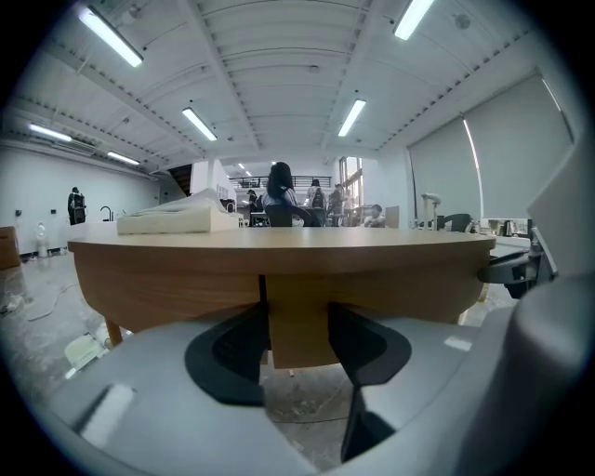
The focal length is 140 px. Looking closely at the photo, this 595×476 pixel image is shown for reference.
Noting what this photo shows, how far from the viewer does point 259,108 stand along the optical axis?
230.0cm

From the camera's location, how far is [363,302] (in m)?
0.110

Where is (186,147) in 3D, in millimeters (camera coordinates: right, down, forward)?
(-3116, -2496, 2969)

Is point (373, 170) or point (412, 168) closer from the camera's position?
point (412, 168)

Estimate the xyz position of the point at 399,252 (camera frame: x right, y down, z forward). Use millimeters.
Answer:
(84, 14, 100)

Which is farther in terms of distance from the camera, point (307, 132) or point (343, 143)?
point (343, 143)

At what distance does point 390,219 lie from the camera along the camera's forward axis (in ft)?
12.360

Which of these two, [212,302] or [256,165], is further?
[256,165]

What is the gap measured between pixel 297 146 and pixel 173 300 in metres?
4.732

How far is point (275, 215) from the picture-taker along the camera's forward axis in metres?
1.429

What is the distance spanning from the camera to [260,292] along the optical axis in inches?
3.90

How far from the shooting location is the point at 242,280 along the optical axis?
91 millimetres

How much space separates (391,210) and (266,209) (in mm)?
3866

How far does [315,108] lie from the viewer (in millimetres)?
2370

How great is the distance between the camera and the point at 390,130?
2.816 meters

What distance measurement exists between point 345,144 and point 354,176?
5.391ft

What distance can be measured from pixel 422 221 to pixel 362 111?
9.706 feet
